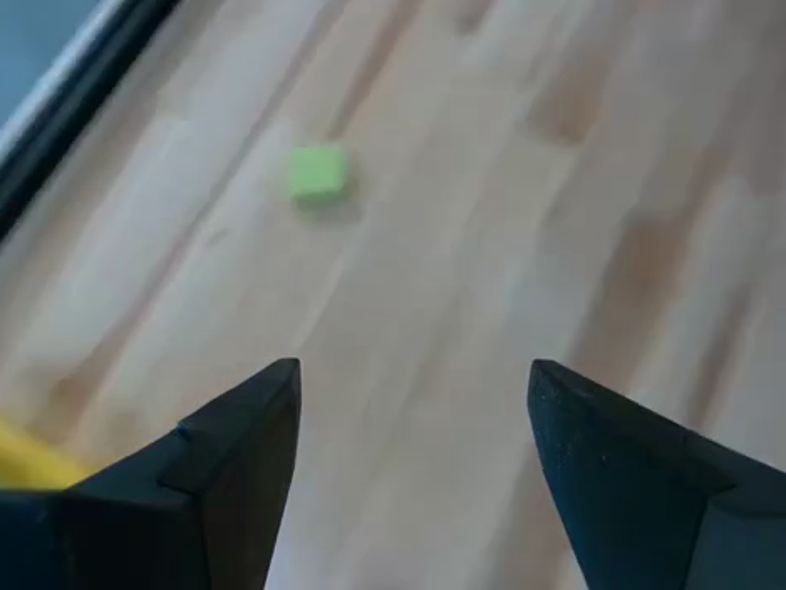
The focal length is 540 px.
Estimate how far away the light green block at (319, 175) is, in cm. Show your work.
Actual span ≈ 3.8 cm
Edge pixels: (319, 146), (319, 210)
Apparent span = 210 - 146 = 64 px
Depth = focal length × actual span / apparent span = 540 × 3.8 / 64 = 32.1 cm
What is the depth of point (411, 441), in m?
0.30
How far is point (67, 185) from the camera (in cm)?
32.8
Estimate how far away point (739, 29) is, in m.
0.37
